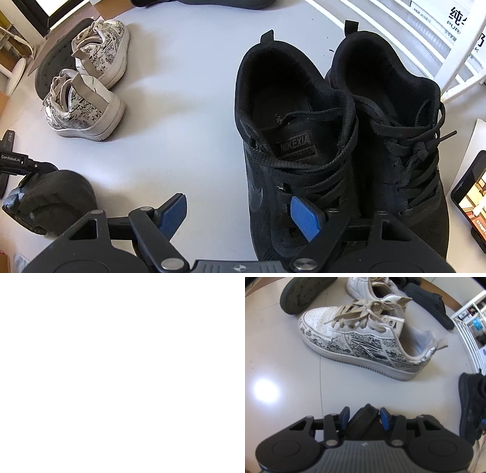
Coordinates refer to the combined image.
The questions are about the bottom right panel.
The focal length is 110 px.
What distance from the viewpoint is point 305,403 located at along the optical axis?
194 mm

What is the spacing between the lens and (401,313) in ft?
0.540

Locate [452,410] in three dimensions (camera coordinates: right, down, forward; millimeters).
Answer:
(285, 89, 267)

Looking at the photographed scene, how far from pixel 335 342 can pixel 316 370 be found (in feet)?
0.240

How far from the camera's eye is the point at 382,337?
0.498 ft

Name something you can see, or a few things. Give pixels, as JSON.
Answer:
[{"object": "upturned grey-green sole", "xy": [302, 293]}]

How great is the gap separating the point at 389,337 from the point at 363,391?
0.119 m

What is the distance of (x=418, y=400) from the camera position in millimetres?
245

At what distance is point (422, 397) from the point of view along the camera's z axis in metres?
0.250

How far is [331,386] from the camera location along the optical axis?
0.695 feet

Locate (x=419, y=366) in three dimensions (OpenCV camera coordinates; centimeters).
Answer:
(9.7, -2.9, 17.6)

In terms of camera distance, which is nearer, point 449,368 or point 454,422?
point 454,422

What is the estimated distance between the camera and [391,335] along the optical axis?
145 millimetres

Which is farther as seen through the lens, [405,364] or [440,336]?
[440,336]

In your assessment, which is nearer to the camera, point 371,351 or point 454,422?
point 371,351

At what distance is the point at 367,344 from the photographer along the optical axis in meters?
0.171

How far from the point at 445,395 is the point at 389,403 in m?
0.198

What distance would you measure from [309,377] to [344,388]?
0.252 feet
